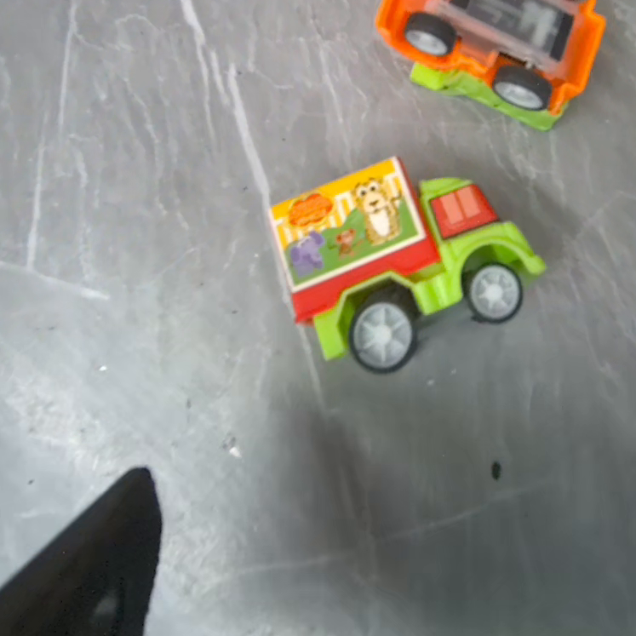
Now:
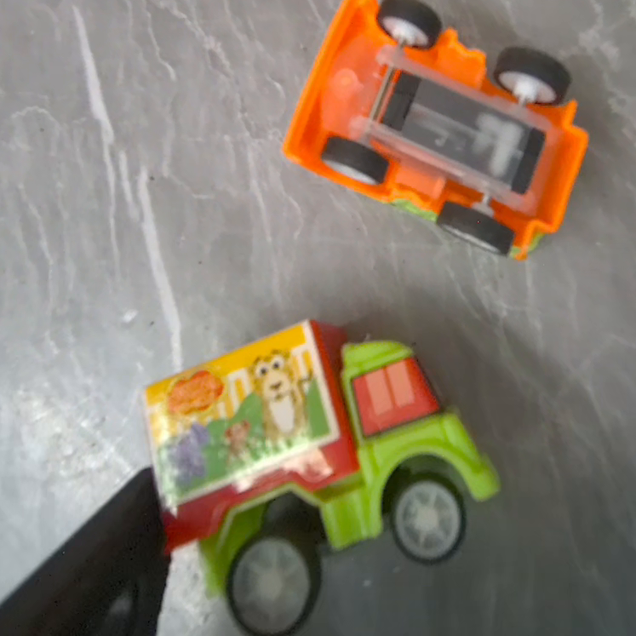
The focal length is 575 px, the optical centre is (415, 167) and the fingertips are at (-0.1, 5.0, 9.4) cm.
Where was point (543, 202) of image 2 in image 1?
[572, 70]
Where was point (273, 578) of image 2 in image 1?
[384, 331]
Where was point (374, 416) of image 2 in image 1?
[450, 224]
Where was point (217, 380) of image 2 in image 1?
[327, 200]
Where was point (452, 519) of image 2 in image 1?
[512, 293]
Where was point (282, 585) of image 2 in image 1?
[390, 335]
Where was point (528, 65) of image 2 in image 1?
out of view
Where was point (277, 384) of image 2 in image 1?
[375, 202]
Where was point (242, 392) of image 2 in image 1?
[347, 208]
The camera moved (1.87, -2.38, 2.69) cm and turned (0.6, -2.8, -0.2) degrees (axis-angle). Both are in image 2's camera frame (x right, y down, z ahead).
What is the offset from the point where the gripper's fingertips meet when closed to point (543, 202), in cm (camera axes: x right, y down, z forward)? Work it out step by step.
In image 1: (572, 70)
Lens distortion: small, but non-square pixels can throw off triangulation
Estimated depth: about 9.8 cm
Right of the camera = (x - centre x) * depth / focal length = (543 - 415) * 9.8 / 575 = 2.2 cm
Down from the camera = (y - centre y) * depth / focal length = (202 - 167) * 9.8 / 575 = 0.6 cm
Offset = (right, down, depth) - fingertips = (2.2, 0.6, 9.8) - (-0.1, 5.0, 9.4) = (2.3, -4.4, 0.4) cm
Between the fingers? no
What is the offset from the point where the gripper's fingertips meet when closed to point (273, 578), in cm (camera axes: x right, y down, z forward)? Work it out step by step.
In image 1: (384, 331)
Lens distortion: small
With the camera's turn undone = (384, 331) rotated by (-0.6, 2.8, 0.2) degrees = (411, 337)
Shift in y = 337 - 578 = -241 px
Pixels from centre = 337 - 167 = 170 px
Depth = (focal length * move down - pixels from centre * move ahead) / shift = (575 * (-2.38) - 170 * 2.69) / (-241) = (-1368.5 - 457.3) / (-241) = -1825.8 / (-241) = 7.6 cm
Right of the camera: about -1.9 cm
Down from the camera: about 5.1 cm
Offset = (right, down, depth) - fingertips = (-1.9, 5.1, 7.6) - (-0.1, 5.0, 9.4) = (-1.8, 0.1, -1.8) cm
Between the fingers? yes
